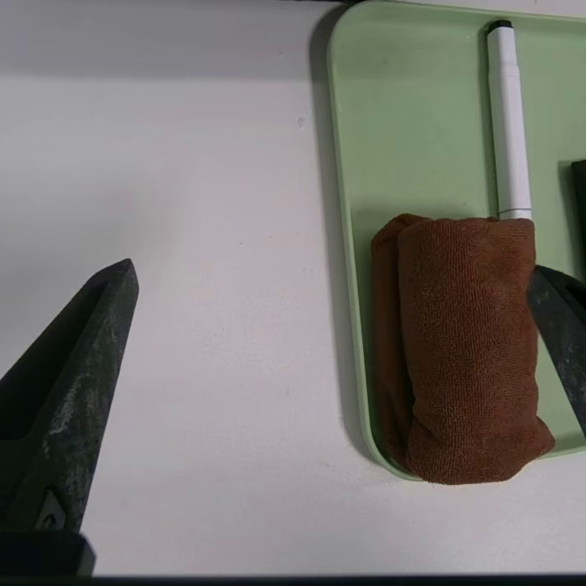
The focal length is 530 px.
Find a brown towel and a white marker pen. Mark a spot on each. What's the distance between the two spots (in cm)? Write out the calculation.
Brown towel: pixel (465, 432), depth ≈ 23.9 cm
White marker pen: pixel (505, 78), depth ≈ 31.0 cm
Difference in the image plane ≈ 19.8 cm
Depth difference = 31.0 − 23.9 = 7.1 cm
Straight-line distance = √(difference in the image plane² + depth difference²) = √(19.8² + 7.1²) = 21.0 cm
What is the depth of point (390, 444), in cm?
27.3
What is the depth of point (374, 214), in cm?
29.6
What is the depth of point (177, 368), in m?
0.26
